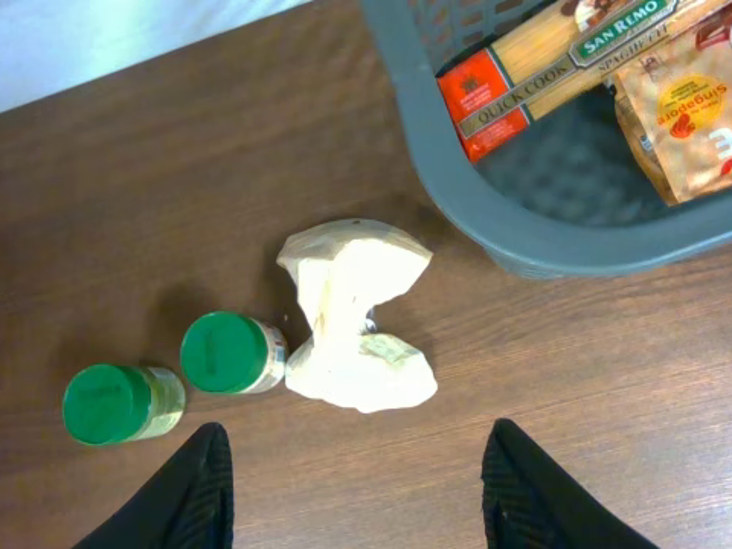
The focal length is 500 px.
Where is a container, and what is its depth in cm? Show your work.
Pixel: (124, 398)
Opposite edges: (124, 366), (124, 441)
Apparent span = 441 − 366 = 75 px
Real span ≈ 6.0 cm
Distance = focal length × real span ÷ apparent span = 500 × 6.0 ÷ 75 = 40.0 cm
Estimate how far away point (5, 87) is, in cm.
56.7
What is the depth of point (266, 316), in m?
0.486
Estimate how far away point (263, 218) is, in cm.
50.9
